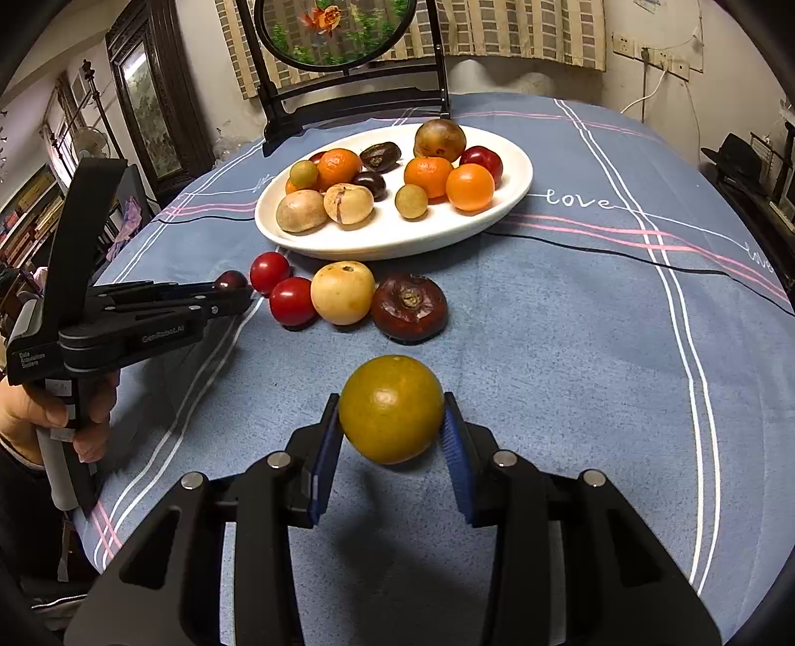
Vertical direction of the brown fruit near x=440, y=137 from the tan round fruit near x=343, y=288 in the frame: up
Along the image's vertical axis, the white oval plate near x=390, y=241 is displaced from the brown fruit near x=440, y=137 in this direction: down.
